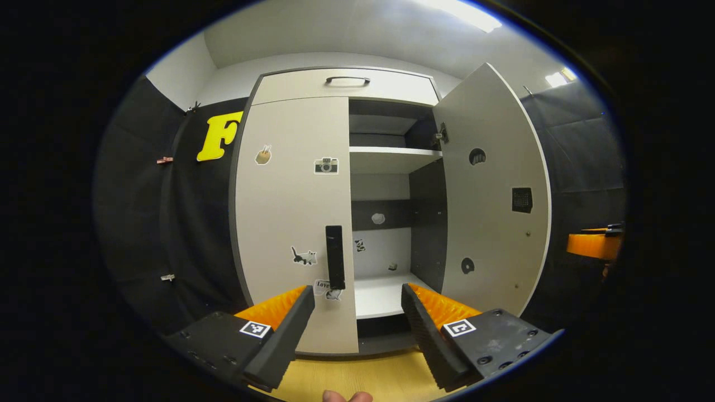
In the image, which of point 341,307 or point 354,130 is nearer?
point 341,307

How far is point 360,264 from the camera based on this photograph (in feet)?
2.171

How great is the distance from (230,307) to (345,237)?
0.915 metres

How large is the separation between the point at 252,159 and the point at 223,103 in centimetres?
86.2

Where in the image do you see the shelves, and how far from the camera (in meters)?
(391, 153), 0.414 meters

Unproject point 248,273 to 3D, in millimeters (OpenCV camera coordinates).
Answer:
(-242, 180, 321)

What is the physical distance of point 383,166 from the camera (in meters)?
0.548

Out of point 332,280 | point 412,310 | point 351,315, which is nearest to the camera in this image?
point 412,310

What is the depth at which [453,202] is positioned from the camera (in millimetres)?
356

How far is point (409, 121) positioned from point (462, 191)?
35.8 centimetres

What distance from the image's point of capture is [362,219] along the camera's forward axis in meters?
0.667

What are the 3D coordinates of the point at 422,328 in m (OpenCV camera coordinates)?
(0.040, 0.085, 0.077)

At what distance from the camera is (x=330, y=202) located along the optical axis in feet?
1.147

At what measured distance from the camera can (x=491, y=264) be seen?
226 mm

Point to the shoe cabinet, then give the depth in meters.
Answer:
(340, 89), 0.369 meters

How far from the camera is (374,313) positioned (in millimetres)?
383

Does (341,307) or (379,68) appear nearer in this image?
(341,307)

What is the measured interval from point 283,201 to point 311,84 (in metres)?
0.354

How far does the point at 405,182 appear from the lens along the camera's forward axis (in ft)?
2.251
